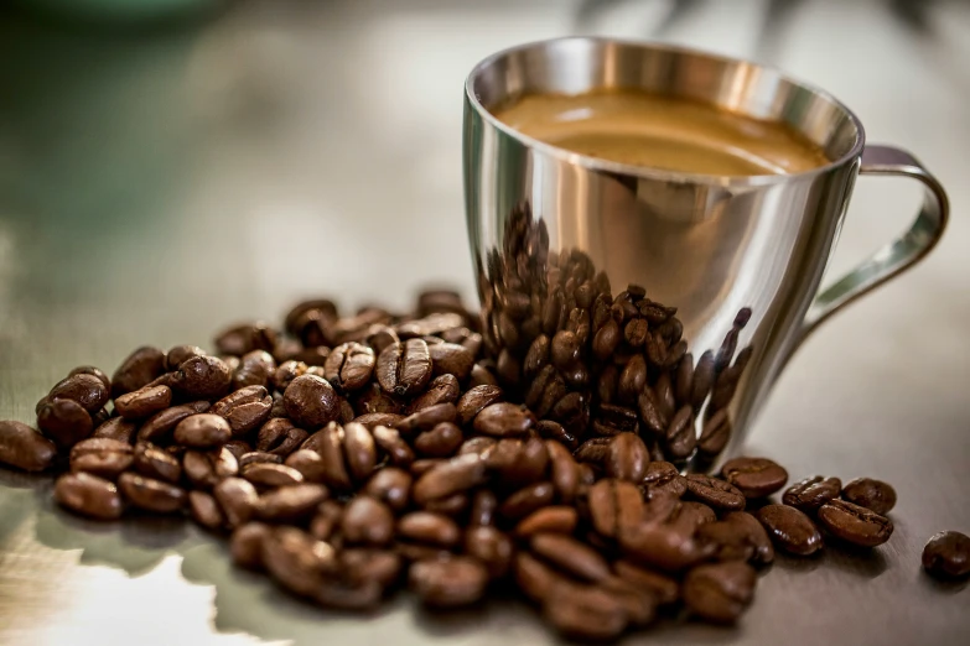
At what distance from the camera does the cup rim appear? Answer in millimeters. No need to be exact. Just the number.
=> 231
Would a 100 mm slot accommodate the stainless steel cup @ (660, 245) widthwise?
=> yes
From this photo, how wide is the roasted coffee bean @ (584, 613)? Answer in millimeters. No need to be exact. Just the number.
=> 8
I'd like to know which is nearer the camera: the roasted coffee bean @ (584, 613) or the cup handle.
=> roasted coffee bean
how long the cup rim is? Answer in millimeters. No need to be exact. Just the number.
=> 58
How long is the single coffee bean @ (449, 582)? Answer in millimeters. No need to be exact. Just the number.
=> 11
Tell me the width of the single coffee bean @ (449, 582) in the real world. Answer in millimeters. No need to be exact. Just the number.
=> 7
